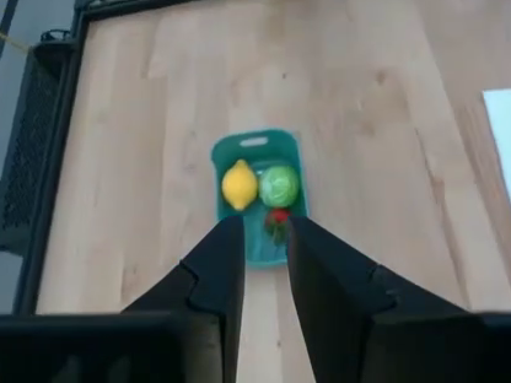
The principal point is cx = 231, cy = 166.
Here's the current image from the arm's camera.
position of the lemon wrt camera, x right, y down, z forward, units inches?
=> 0.3, 0.8, 17.9
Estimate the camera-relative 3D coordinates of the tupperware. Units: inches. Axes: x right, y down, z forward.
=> 1.2, -1.0, 18.9
